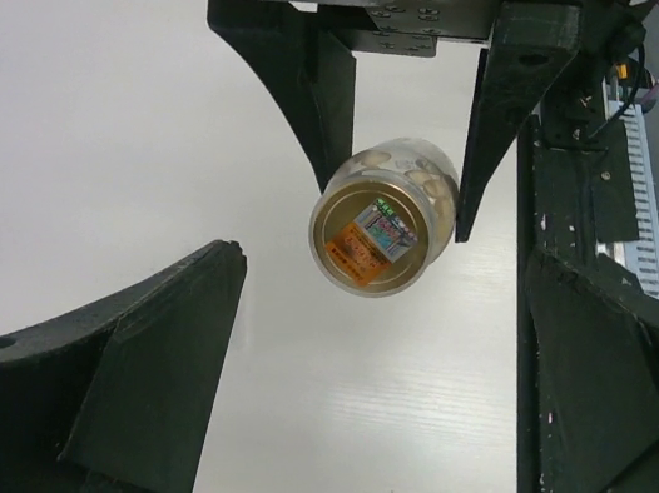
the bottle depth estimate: 151 mm
